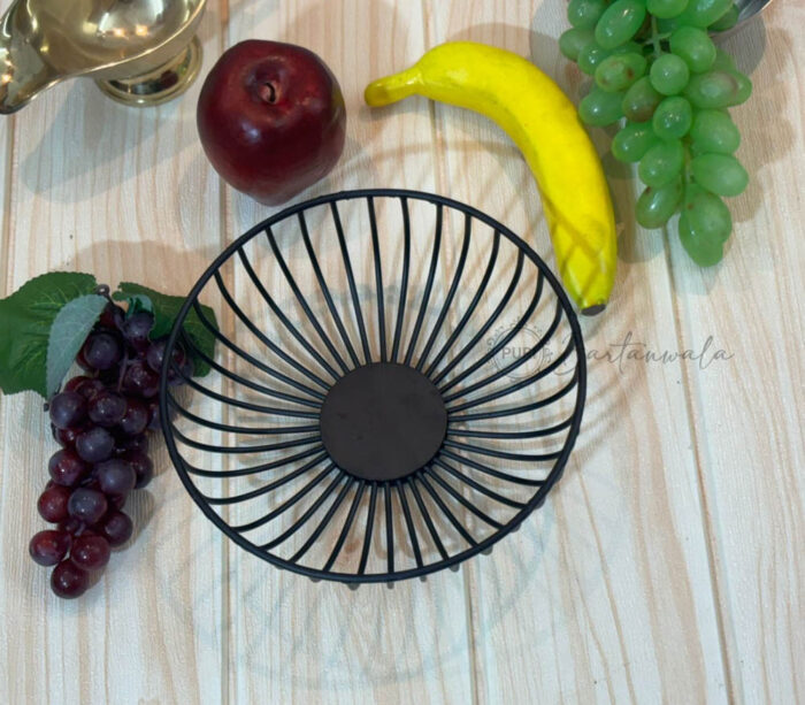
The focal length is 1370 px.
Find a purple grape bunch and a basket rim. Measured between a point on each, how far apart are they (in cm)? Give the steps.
Purple grape bunch: at (100, 446), depth ≈ 68.3 cm
Basket rim: at (435, 565), depth ≈ 65.9 cm
Gap in the image plane ≈ 17.6 cm
Depth gap = 68.3 - 65.9 = 2.4 cm
Distance = sqrt(gap in the image plane^2 + depth gap^2) = sqrt(17.6^2 + 2.4^2) = 17.8 cm
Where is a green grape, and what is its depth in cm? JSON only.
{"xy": [718, 89], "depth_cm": 70.2}
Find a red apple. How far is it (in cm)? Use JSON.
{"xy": [271, 119], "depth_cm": 71.4}
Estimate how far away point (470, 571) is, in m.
0.719
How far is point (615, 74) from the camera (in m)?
0.711
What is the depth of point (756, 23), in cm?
79.6
